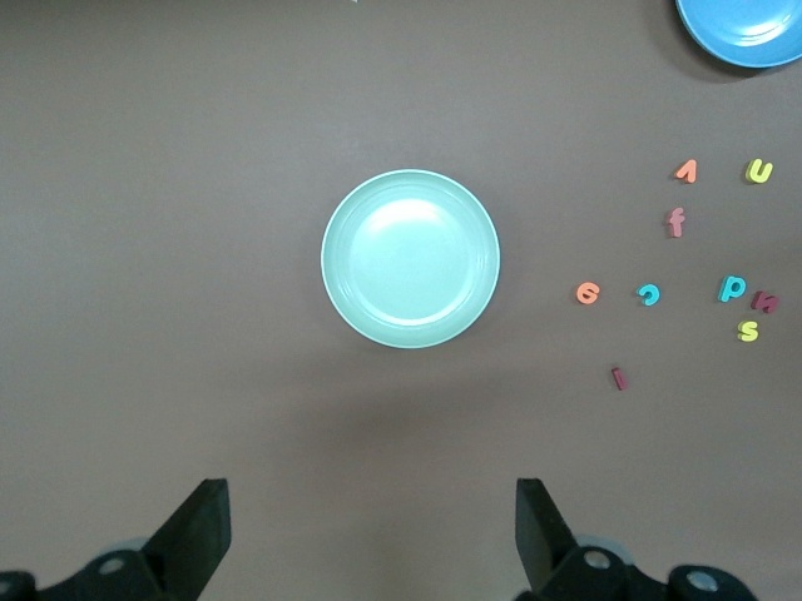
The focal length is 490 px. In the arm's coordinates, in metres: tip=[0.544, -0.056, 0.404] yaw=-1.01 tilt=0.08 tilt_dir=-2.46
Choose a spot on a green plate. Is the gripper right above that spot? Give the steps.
Green plate: pixel (411, 258)
Going straight down, the gripper lands at: (392, 300)
Offset right in the picture ≈ 0.023 m
Offset up in the picture ≈ 0.048 m
Picture right, in the arm's axes = (cos(yaw), sin(yaw)) = (cos(-1.01), sin(-1.01)) = (0.532, -0.847)
Picture up, in the arm's axes = (-sin(yaw), cos(yaw)) = (0.847, 0.532)
Move = offset right × picture right + offset up × picture up = 0.023 × (0.532, -0.847) + 0.048 × (0.847, 0.532) = (0.053, 0.006) m
New position = tip + move = (0.544, -0.056) + (0.053, 0.006) = (0.597, -0.050) m
Length of the move = √(0.053² + 0.006²) = 0.053 m
Lined up (within 0.02 m)? 0.053 ≥ 0.02, so no
